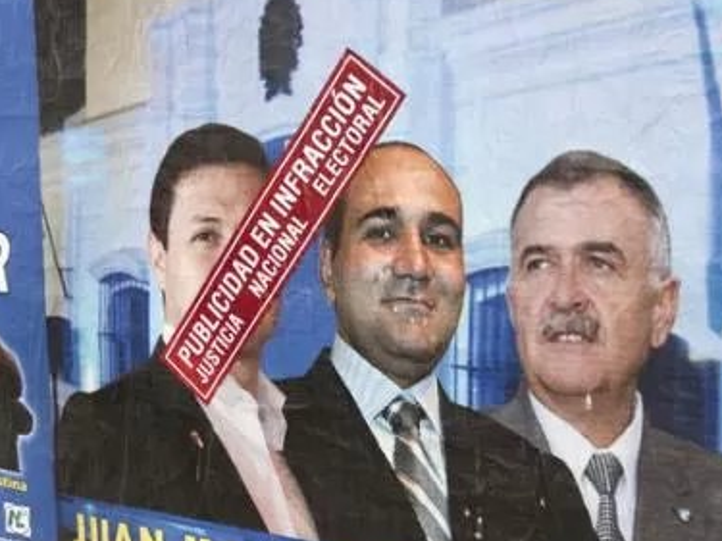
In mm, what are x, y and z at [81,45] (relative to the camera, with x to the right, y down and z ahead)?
(-870, -698, 3588)

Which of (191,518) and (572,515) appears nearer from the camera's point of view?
(572,515)

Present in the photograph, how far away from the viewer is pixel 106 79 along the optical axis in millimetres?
3555

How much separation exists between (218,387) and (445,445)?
2.41ft

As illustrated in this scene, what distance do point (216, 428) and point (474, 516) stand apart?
84 cm

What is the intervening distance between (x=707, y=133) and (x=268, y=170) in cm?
119

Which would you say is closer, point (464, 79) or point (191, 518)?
point (464, 79)

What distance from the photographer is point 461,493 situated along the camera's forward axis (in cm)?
308

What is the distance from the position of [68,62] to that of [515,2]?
1481 millimetres

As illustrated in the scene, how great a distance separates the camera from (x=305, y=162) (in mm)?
3220

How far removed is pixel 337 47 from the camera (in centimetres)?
314

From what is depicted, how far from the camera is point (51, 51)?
3.65m

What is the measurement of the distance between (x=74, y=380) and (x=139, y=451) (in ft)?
1.15

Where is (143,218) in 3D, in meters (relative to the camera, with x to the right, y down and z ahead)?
(-0.67, -0.16, 3.53)

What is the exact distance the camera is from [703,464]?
2784 millimetres

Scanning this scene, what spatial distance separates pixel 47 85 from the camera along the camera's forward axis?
3.67m

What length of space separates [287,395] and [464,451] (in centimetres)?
56

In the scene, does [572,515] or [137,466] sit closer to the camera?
[572,515]

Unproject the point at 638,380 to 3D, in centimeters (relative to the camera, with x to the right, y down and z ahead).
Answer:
(66, 27, 284)

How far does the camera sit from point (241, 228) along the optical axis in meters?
3.34

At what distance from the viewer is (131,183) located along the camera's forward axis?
3538 millimetres
